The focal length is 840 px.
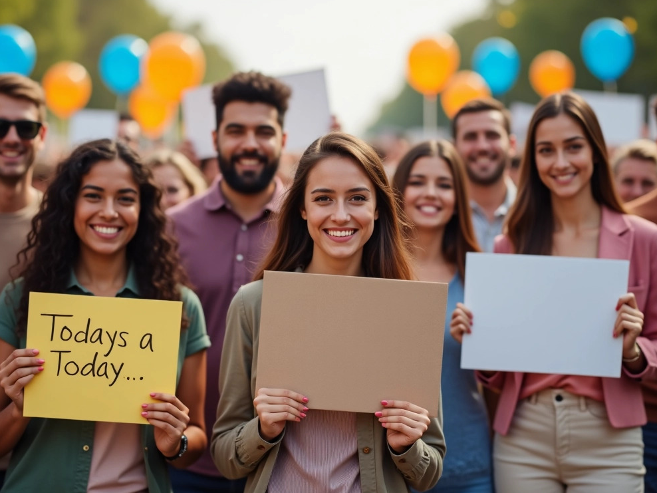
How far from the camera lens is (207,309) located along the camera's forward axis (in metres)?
4.63

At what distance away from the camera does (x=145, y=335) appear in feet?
11.3

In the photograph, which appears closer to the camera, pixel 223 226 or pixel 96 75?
pixel 223 226

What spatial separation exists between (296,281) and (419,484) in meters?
0.93

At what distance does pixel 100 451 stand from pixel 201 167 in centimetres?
463

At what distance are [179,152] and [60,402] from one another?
4.85 metres

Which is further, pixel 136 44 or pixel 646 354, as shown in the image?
pixel 136 44

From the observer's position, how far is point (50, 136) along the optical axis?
20477mm

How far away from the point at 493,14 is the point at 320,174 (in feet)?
202

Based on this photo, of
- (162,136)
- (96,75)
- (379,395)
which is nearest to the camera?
(379,395)

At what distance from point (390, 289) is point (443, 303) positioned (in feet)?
0.68

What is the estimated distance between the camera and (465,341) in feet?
13.2

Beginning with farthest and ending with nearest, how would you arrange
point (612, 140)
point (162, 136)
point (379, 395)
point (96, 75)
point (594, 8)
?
1. point (96, 75)
2. point (594, 8)
3. point (162, 136)
4. point (612, 140)
5. point (379, 395)

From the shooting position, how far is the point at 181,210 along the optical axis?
502cm

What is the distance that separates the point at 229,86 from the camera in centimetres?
500

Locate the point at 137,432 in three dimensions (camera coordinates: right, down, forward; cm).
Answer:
(-81, 79, 356)

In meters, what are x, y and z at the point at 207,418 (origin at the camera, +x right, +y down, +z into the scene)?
(-0.65, 0.93, 4.54)

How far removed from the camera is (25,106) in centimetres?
491

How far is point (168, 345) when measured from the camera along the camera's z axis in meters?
3.44

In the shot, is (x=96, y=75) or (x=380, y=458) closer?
(x=380, y=458)

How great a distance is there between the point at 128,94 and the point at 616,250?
15884 mm

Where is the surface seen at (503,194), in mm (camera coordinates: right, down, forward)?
(1206, -357, 5833)

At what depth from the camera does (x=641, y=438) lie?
401cm
